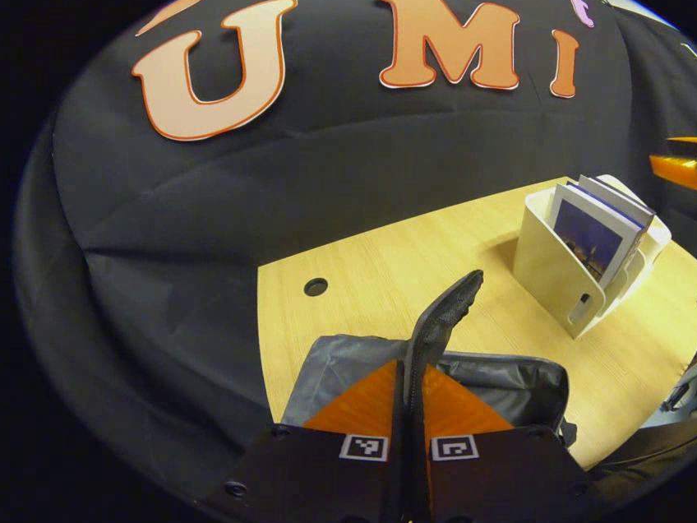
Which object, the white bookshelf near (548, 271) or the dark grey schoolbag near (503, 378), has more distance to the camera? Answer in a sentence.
In this photo, of the white bookshelf near (548, 271) and the dark grey schoolbag near (503, 378), the more distant one is the white bookshelf.

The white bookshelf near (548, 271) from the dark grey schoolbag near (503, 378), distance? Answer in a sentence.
The distance separating the white bookshelf near (548, 271) and the dark grey schoolbag near (503, 378) is roughly 9.6 inches.

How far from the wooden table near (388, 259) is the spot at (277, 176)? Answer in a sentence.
distance from the spot at (277, 176) to the wooden table near (388, 259) is roughly 13.5 inches

